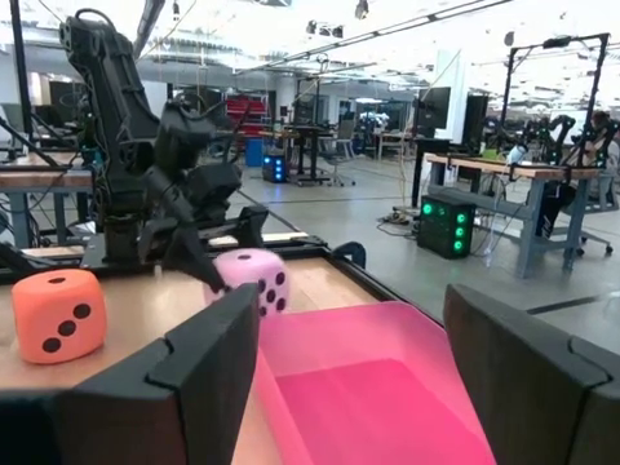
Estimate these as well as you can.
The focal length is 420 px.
Q1. Depth ordering question: the surface at (567, 315) in front of the surface at (597, 138) relative to the camera?
A1. Yes.

Q2. How far is the surface at (131, 308) from me, looking through this camera? Reply in plain English.
A2. The camera is separated from the surface at (131, 308) by 0.59 m.

Q3. i need the depth for the surface at (537, 426)
Reply in plain English.
A3. Looking through the camera, the surface at (537, 426) is about 0.07 m away.

Q4. How far into the scene is the surface at (106, 194), counting from the camera? Reply in plain English.
A4. From the lens, the surface at (106, 194) is about 0.67 m away.

Q5. The surface at (537, 426) is how far from the surface at (461, 69)? Reply in plain English.
A5. The surface at (461, 69) and the surface at (537, 426) sit about 4.46 m from each other.

